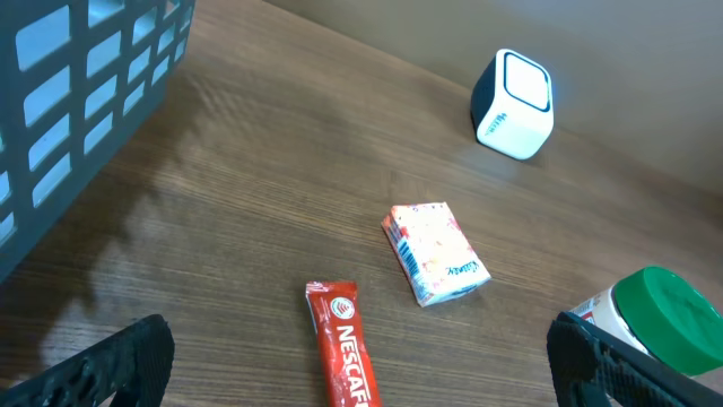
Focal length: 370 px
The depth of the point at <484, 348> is 257 millimeters.
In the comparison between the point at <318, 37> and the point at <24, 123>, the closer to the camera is the point at <24, 123>.
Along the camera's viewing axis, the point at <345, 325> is 211 millimeters out.
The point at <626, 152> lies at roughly 690 millimeters from the camera.
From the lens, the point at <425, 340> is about 242 millimeters away.
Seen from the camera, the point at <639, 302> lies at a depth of 222 millimeters.
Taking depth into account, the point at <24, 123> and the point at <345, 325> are 167 millimeters apart.
